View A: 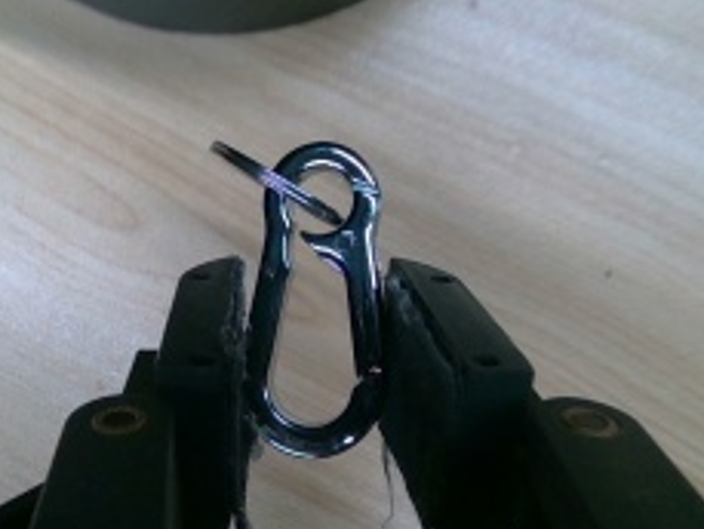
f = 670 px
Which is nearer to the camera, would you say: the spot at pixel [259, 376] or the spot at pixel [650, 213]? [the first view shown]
The spot at pixel [259, 376]

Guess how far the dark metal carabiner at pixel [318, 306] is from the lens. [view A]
~16.0 centimetres

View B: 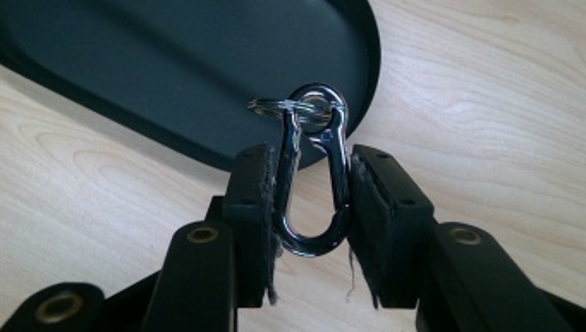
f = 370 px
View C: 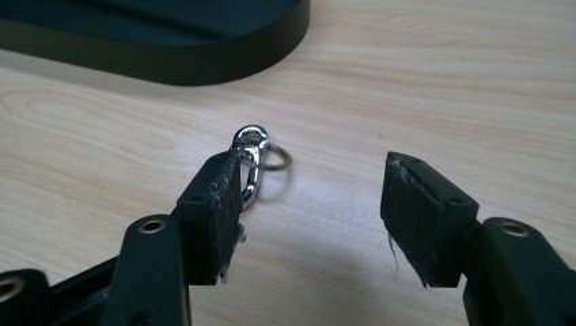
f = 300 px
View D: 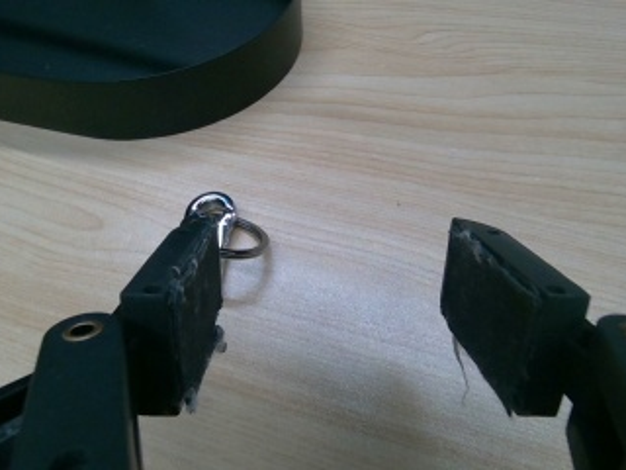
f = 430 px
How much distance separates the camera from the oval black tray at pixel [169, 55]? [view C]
~16.5 centimetres

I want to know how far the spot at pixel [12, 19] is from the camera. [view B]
~25.9 centimetres

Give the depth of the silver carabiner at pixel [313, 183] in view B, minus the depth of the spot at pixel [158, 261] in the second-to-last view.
20.5 centimetres

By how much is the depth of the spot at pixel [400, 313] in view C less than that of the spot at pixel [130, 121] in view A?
4.1 centimetres

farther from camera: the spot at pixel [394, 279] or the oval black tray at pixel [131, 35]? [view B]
The oval black tray at pixel [131, 35]

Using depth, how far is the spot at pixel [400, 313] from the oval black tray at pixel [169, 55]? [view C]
~17.0 centimetres

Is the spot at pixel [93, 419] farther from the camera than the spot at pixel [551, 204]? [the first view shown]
No

